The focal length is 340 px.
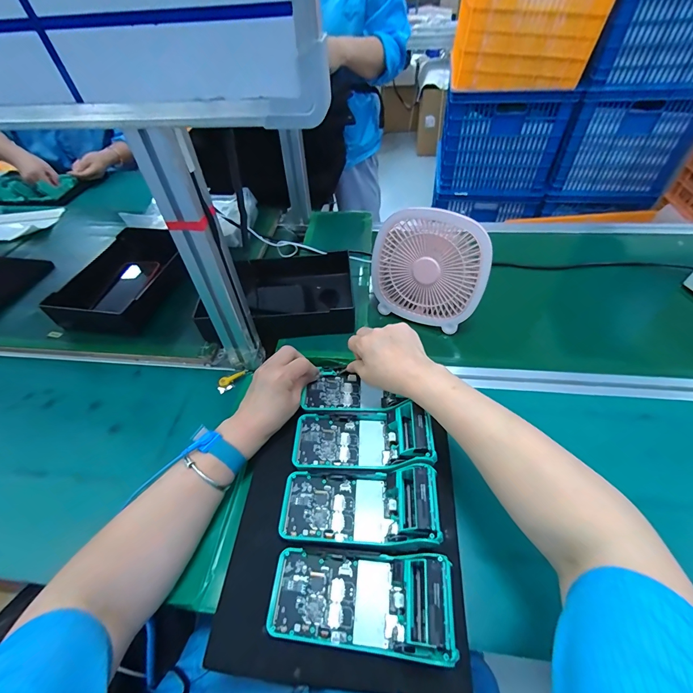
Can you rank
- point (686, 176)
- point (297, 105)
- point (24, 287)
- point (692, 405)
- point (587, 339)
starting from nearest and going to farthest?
point (297, 105) < point (692, 405) < point (24, 287) < point (587, 339) < point (686, 176)

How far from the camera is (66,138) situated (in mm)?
1058

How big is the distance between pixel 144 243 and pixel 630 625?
0.86 meters

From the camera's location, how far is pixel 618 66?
1.24 metres

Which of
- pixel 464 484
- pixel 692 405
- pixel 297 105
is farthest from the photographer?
pixel 692 405

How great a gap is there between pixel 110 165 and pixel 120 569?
1233 mm

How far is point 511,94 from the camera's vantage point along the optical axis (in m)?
1.34

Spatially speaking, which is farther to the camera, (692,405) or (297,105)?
(692,405)

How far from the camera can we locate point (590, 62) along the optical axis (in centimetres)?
123.3

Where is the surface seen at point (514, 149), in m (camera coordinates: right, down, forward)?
(0.712, -0.835, 1.460)

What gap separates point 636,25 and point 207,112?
5.474ft

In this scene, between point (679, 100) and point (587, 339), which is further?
point (679, 100)

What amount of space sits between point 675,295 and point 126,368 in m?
1.06

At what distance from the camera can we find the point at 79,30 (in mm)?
241

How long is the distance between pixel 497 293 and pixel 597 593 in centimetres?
79.4

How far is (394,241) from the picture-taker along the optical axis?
1.856 feet

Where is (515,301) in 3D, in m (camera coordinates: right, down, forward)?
(0.447, -0.118, 0.911)

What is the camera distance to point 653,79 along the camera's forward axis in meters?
1.25

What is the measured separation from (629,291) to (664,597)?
0.75 metres

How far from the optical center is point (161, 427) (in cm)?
49.4

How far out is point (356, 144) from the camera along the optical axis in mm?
1068

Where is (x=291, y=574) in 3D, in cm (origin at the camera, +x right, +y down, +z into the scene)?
(-5.7, 23.6, 35.6)

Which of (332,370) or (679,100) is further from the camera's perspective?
(679,100)
